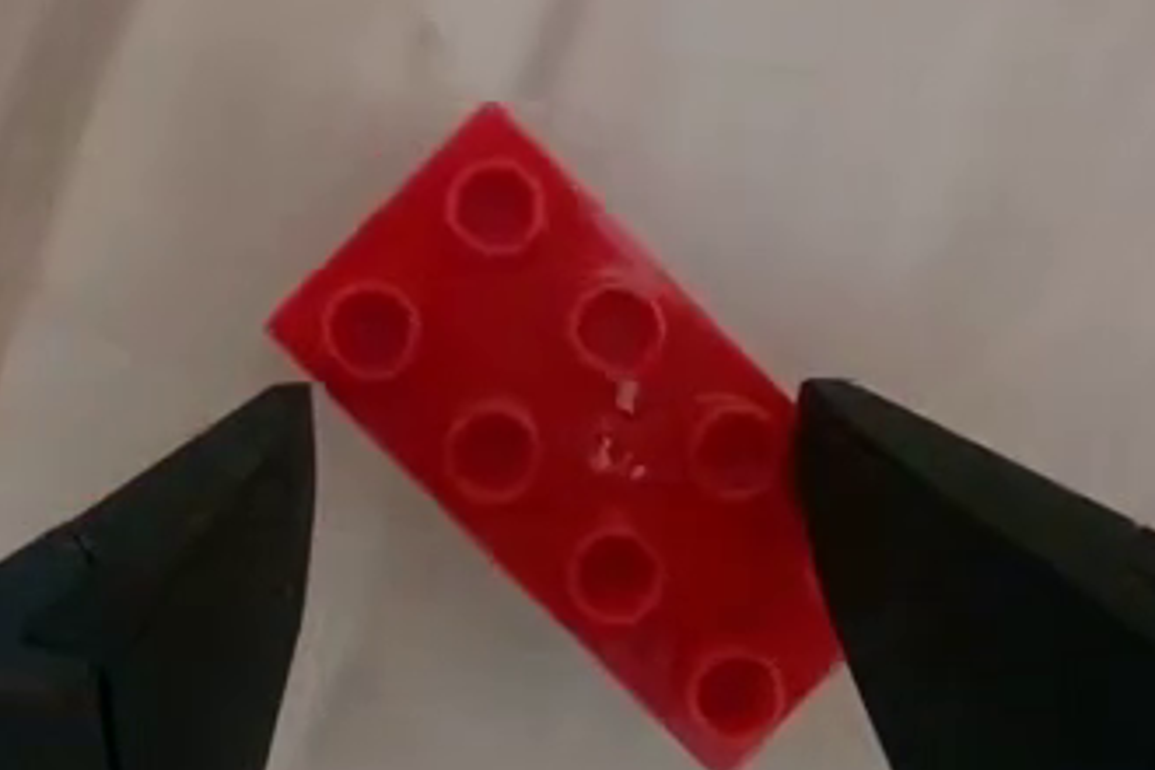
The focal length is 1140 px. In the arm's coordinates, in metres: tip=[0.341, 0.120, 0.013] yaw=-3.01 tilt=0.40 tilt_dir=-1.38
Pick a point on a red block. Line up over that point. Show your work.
Red block: pixel (495, 330)
Going straight down, the gripper lands at: (554, 427)
Gap right in the image ≈ -0.006 m
Gap up in the image ≈ 0.009 m
Image right, in the arm's axes = (cos(yaw), sin(yaw)) = (cos(-3.01), sin(-3.01)) = (-0.991, -0.131)
Image up, in the arm's axes = (-sin(yaw), cos(yaw)) = (0.131, -0.991)
Move = gap right * image right + gap up * image up = -0.006 * (-0.991, -0.131) + 0.009 * (0.131, -0.991) = (0.007, -0.008) m
Target = tip + move = (0.341, 0.120) + (0.007, -0.008) = (0.348, 0.112) m
Length of the move = sqrt(0.007^2 + (-0.008)^2) = 0.011 m
Already lined up (within 0.02 m)? 0.011 < 0.02, so yes
